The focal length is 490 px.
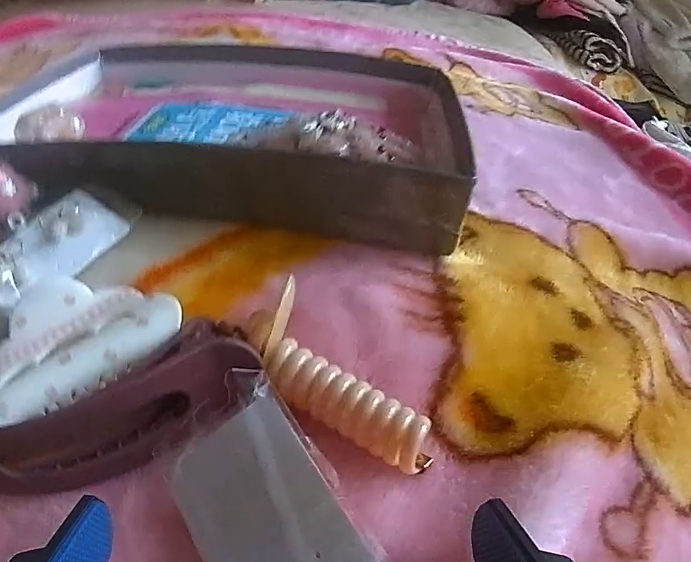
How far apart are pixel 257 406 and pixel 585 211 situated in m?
0.26

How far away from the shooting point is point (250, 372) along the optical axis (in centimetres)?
14.0

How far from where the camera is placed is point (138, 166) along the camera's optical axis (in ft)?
0.67

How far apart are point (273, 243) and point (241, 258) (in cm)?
1.8

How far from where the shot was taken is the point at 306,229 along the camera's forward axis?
219mm

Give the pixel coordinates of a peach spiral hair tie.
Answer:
[345, 400]

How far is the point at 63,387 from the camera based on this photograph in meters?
0.12

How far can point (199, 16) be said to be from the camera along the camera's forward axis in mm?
641

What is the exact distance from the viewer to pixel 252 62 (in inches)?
15.17

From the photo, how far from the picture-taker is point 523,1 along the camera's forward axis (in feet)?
4.67

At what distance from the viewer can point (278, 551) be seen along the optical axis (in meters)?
0.10

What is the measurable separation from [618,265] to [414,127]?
0.574ft

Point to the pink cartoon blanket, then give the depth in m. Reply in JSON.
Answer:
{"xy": [617, 528], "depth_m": 0.126}

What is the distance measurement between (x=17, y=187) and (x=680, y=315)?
13.50 inches

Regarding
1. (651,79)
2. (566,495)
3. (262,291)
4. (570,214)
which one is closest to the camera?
(566,495)

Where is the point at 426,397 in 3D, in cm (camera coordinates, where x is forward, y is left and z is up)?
(15.8, -2.7, -3.8)

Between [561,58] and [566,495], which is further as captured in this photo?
[561,58]

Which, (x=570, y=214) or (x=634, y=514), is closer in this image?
(x=634, y=514)

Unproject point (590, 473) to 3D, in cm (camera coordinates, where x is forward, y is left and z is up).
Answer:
(13.5, -8.0, -5.7)
